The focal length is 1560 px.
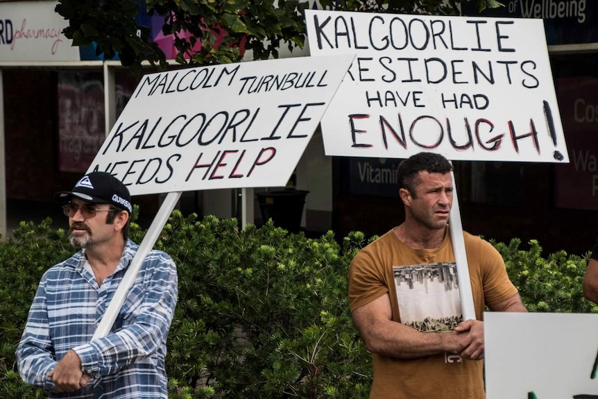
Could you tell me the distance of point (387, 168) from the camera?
812 inches

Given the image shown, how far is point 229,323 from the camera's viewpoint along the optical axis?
8883 millimetres

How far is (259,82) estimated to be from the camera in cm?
641

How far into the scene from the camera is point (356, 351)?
7.79 metres

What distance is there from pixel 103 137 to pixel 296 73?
18.4 meters

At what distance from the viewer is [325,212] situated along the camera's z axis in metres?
22.4

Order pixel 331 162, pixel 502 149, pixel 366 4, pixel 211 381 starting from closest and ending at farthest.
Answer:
1. pixel 502 149
2. pixel 211 381
3. pixel 366 4
4. pixel 331 162

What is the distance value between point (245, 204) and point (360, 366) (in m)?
12.2

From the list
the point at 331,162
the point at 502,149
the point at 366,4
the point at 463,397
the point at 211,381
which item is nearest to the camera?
the point at 463,397

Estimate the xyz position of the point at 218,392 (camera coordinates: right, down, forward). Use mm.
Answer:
(-437, 1051, 8524)

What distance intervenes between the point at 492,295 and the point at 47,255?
16.2ft

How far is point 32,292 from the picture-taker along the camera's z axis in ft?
29.8

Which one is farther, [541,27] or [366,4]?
[366,4]

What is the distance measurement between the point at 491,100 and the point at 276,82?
1.11 meters

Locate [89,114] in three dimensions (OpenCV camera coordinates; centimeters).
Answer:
(-334, -136, 2497)

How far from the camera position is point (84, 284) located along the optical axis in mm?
5348

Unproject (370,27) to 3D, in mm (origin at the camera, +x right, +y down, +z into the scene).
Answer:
(332, -804, 7307)

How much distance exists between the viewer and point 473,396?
5.40m

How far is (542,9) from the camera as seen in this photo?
1672cm

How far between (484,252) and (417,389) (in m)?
0.58

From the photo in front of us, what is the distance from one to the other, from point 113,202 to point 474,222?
14334 millimetres

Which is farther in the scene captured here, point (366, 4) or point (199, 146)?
point (366, 4)

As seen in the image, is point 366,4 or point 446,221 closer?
point 446,221
